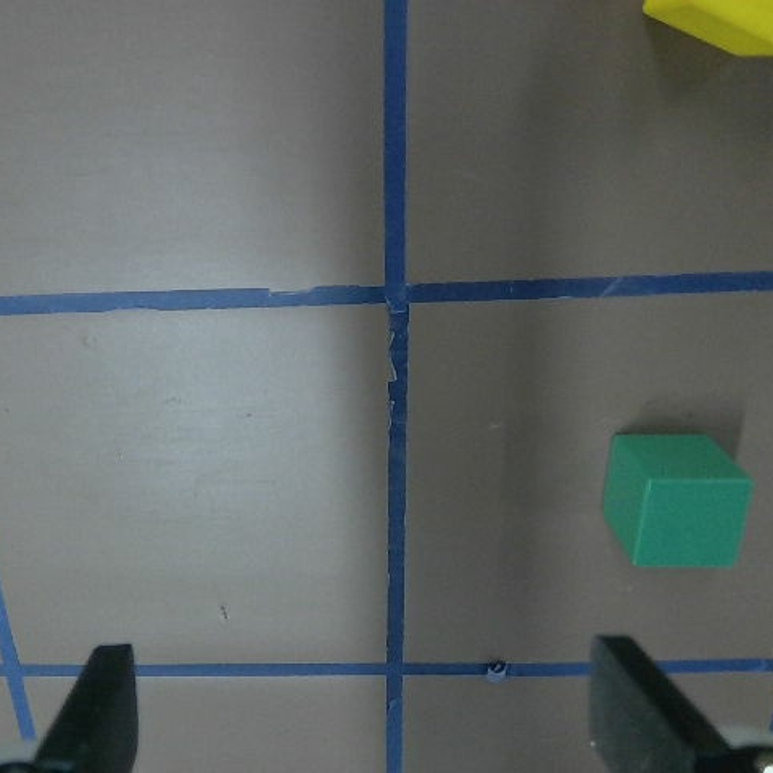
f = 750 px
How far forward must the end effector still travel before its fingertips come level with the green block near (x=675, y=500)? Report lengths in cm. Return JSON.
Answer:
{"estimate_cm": 19.1}
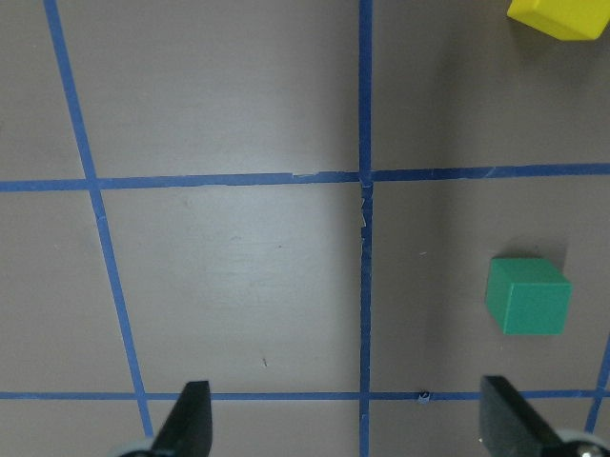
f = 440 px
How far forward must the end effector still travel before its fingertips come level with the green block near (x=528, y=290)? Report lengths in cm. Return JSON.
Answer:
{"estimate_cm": 19.8}
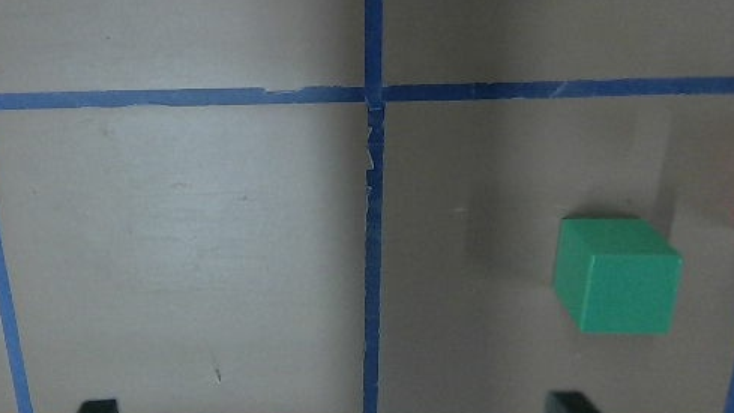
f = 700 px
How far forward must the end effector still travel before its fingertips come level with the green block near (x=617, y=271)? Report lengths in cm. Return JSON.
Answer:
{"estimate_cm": 21.6}
